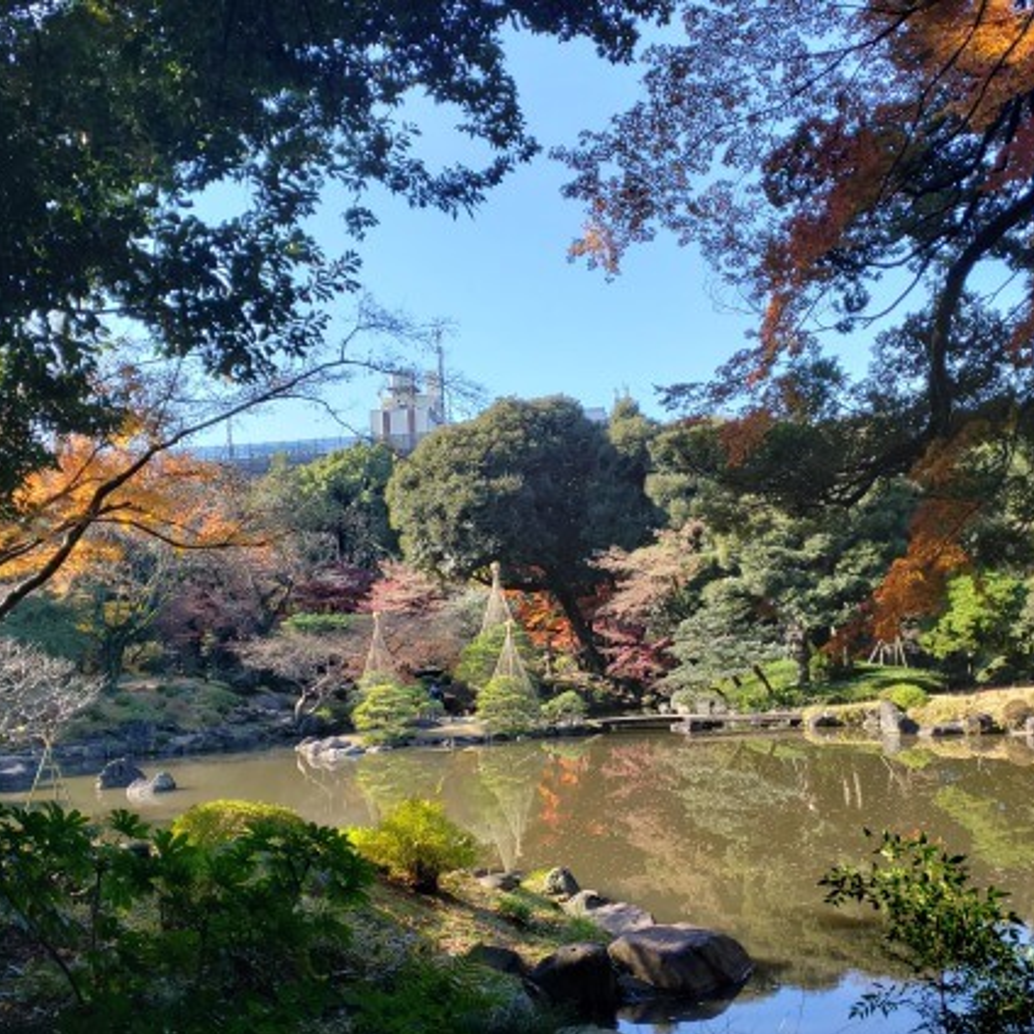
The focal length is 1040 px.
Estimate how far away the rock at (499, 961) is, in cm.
479.3
